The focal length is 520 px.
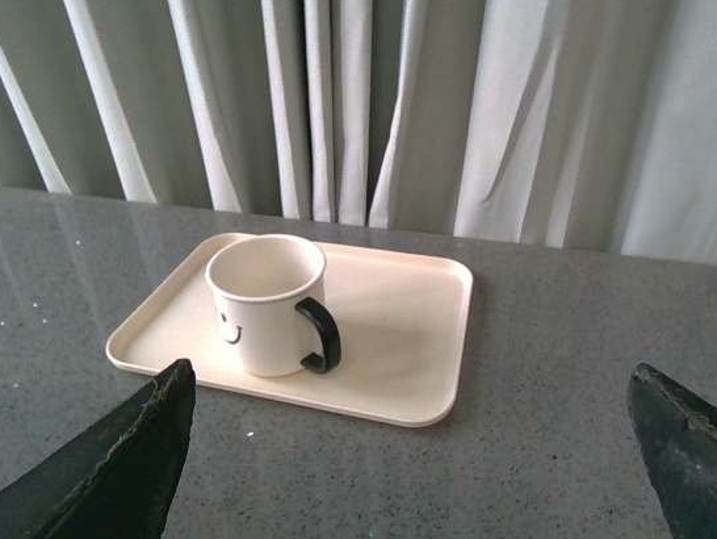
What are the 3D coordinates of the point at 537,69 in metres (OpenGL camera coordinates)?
(0.165, 0.184, -0.472)

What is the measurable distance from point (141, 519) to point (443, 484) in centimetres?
30.3

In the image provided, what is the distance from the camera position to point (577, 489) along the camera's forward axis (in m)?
0.344

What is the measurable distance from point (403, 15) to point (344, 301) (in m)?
0.284

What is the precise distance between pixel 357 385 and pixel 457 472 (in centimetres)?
10.7

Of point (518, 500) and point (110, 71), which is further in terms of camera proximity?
point (110, 71)

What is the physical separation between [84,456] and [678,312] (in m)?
0.551

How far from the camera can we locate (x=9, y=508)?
0.209ft

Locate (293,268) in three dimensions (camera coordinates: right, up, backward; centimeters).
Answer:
(-5.7, 0.1, -46.3)

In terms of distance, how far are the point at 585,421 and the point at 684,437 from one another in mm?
341

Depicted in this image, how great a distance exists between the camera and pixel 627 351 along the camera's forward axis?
1.489 feet

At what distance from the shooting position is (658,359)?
0.443m

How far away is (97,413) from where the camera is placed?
0.409m

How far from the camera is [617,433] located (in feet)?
1.248

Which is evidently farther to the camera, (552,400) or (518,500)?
(552,400)

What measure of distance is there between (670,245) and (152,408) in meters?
0.605

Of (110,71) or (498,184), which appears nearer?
(498,184)

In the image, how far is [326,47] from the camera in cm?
53.2

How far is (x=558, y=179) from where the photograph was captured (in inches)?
21.83

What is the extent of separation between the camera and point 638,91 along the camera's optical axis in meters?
0.507

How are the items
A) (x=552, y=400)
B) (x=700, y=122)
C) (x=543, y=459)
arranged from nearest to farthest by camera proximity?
1. (x=543, y=459)
2. (x=552, y=400)
3. (x=700, y=122)

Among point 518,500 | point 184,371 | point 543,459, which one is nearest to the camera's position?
point 184,371

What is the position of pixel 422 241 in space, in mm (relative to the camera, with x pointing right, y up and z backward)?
(76, 34, -624)
